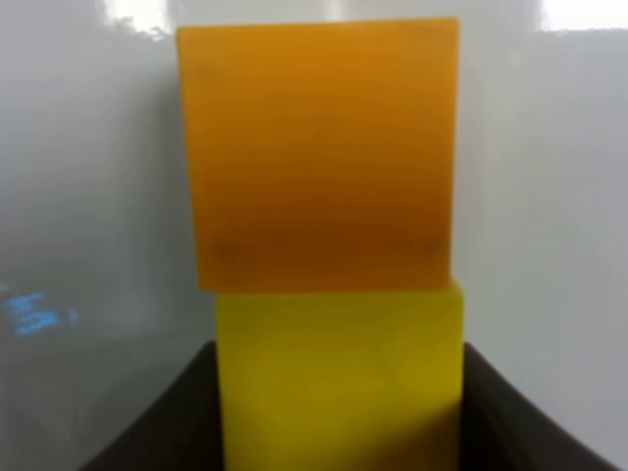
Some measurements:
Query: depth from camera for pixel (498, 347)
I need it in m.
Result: 0.18m.
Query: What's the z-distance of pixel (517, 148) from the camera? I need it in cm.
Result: About 17cm.
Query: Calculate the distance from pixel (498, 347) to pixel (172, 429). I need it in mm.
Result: 105mm
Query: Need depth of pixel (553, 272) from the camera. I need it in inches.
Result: 7in or so.
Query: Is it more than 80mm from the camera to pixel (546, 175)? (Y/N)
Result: Y
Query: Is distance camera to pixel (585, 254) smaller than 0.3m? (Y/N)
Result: Y
